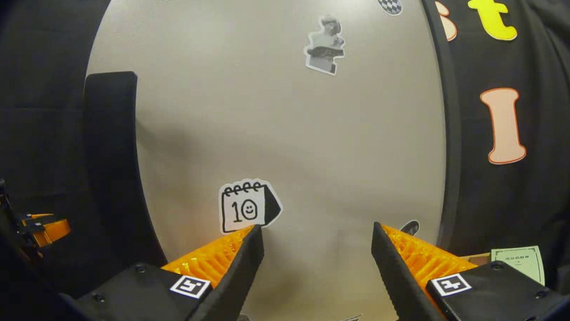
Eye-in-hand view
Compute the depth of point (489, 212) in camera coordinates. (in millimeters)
Approximately 554 millimeters
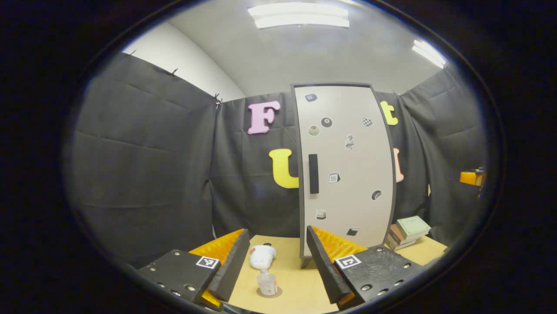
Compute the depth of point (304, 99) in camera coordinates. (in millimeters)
Approximately 528 millimeters
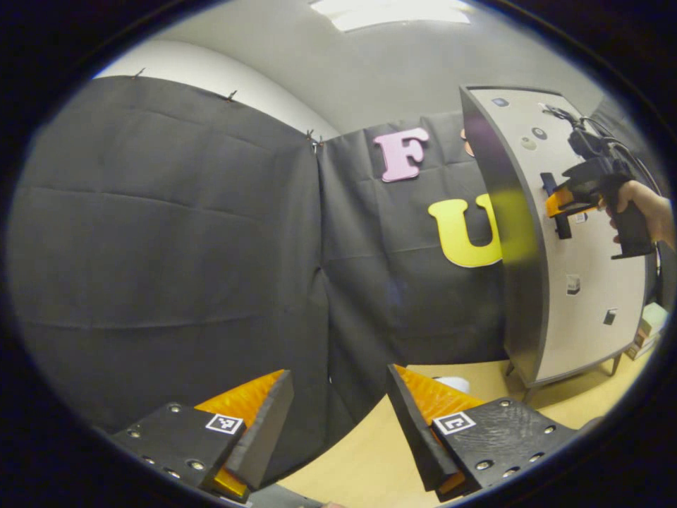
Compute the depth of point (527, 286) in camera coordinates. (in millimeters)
Approximately 357 millimeters
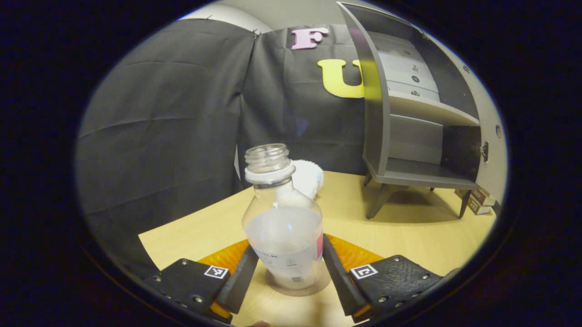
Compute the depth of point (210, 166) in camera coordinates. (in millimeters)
Approximately 740 millimeters
